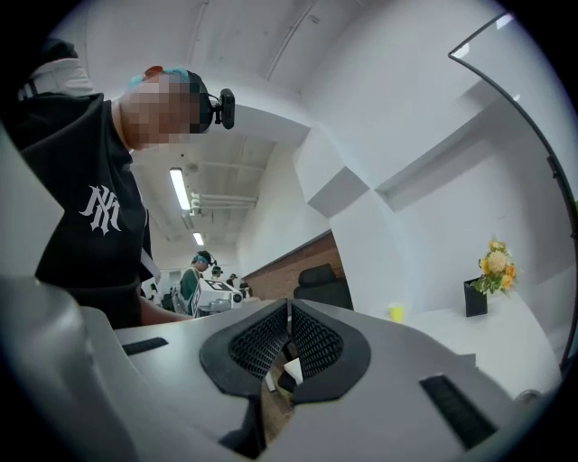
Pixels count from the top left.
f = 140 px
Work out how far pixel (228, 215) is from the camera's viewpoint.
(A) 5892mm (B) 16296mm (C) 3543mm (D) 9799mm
C
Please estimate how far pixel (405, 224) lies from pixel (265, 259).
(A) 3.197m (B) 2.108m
B
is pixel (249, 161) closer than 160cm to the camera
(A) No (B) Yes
A
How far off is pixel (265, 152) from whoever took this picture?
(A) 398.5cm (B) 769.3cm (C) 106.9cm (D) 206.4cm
D
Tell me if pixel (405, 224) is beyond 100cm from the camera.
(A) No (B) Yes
A
